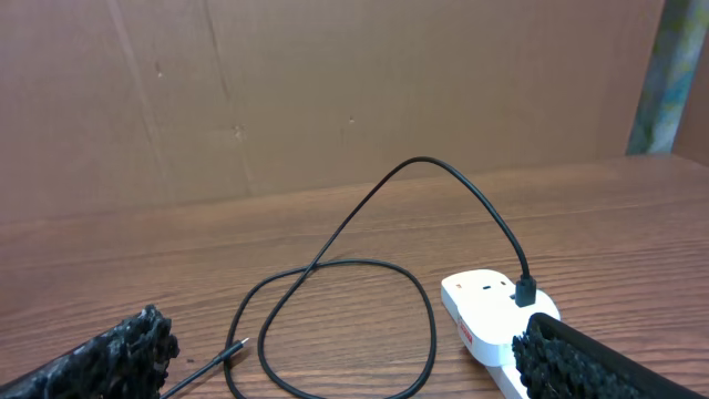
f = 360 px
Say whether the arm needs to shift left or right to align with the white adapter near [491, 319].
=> It's right for the white adapter near [491, 319].
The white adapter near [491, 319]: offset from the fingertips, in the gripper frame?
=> Go 3.9 in right, 4.6 in down and 5.0 in forward.
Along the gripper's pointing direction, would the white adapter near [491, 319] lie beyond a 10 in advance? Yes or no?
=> No
